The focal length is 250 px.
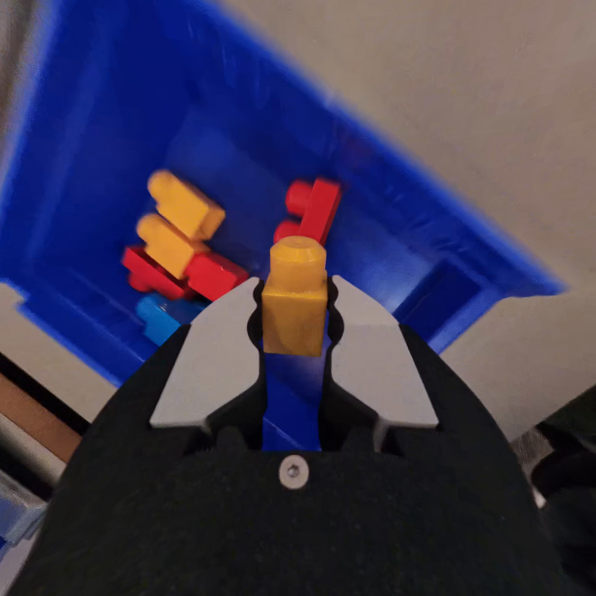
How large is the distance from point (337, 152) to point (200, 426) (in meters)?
0.155

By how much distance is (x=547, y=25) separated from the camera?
0.169 m

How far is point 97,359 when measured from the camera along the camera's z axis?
0.579 ft

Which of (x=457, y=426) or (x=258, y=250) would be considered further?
(x=258, y=250)

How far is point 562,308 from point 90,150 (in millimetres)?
383

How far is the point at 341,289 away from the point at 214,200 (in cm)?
17.7

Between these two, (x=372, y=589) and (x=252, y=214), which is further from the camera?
(x=252, y=214)

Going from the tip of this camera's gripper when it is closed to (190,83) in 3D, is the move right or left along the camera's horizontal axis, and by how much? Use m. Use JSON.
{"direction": "left", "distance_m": 0.085}

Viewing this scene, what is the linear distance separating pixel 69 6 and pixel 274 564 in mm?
233

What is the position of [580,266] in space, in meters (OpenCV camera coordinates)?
(0.225, -0.025, 0.199)

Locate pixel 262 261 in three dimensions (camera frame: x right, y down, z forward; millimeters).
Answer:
(-34, -35, 239)

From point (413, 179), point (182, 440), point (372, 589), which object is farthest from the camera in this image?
point (413, 179)

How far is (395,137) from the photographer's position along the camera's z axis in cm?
19.9

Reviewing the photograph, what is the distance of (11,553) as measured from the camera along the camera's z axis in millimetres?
377

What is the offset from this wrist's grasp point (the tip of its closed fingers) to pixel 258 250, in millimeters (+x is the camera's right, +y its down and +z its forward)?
(-37, -36, 94)

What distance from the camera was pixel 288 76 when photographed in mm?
115

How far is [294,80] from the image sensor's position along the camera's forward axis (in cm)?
11.5

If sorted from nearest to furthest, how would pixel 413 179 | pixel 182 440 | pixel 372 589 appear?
pixel 372 589 → pixel 182 440 → pixel 413 179

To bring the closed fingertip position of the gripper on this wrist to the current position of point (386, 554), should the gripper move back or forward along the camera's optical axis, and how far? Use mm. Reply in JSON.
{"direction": "back", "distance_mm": 104}

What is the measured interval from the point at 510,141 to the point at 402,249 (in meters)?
0.106

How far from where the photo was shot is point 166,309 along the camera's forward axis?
0.202 meters

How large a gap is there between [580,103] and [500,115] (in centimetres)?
4.9

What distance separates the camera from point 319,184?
184 mm

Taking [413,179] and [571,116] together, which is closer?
[413,179]

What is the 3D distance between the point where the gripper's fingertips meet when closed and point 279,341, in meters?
0.036

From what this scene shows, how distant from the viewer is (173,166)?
0.758ft

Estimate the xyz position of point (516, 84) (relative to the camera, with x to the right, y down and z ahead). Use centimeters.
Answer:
(15.6, -15.3, 17.9)
